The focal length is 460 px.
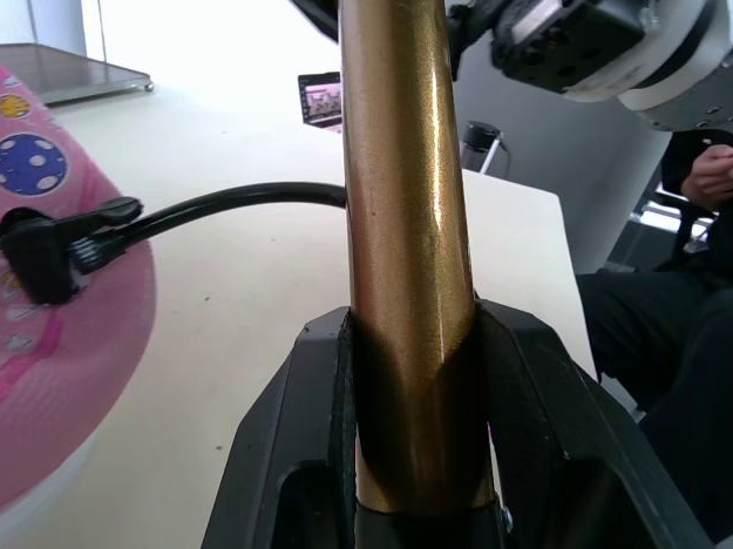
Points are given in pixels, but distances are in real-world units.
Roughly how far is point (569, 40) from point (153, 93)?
0.642m

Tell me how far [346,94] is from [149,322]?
4.46 inches

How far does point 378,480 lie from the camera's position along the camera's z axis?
0.084 metres

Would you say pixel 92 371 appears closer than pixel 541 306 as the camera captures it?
Yes

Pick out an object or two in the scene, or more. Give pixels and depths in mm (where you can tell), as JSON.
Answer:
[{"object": "seated person", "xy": [680, 331]}, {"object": "black hose", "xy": [235, 201], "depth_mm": 154}]

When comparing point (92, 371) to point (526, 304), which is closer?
point (92, 371)

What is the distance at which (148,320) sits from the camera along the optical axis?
16.7 cm

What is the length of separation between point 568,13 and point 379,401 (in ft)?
0.441

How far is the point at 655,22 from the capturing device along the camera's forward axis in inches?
5.86

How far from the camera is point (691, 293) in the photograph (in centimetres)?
87.9

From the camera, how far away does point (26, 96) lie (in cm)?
17.5

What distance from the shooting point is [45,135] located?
174mm

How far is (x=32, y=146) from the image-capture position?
0.556ft

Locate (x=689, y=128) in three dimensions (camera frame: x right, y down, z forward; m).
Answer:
(0.147, -0.067, 0.206)

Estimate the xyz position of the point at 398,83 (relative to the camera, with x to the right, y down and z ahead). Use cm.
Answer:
(0.7, -3.9, 9.5)

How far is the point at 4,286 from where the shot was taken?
14.3 cm

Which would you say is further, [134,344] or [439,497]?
[134,344]

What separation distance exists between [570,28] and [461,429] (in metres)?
0.133
